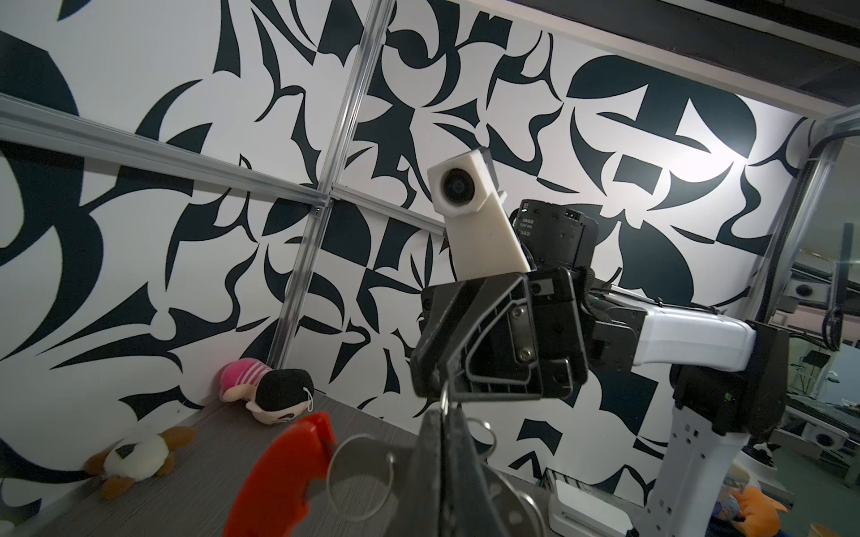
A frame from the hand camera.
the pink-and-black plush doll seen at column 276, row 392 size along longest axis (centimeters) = 18
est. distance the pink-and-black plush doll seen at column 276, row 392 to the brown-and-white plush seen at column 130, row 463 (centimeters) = 19
